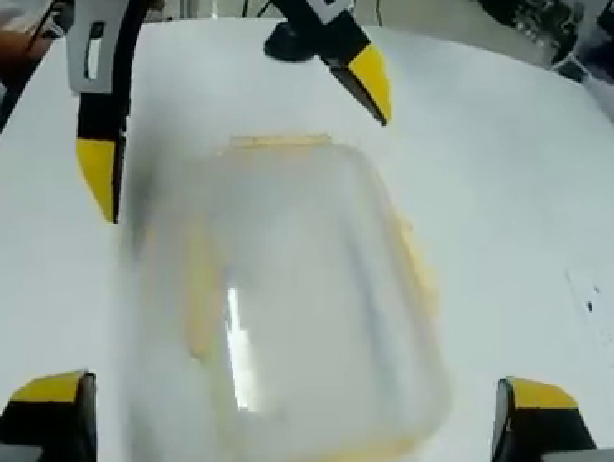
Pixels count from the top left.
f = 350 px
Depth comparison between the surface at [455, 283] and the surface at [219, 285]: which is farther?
surface at [455, 283]

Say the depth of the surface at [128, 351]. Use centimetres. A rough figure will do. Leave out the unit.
19

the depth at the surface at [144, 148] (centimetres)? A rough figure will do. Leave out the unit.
28

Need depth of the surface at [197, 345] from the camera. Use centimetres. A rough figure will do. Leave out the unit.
21

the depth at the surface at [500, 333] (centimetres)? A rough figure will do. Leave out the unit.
25

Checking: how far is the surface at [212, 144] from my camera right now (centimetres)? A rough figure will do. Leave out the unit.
30

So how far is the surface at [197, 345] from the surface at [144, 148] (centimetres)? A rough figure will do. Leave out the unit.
18

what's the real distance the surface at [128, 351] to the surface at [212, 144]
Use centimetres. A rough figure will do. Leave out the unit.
19

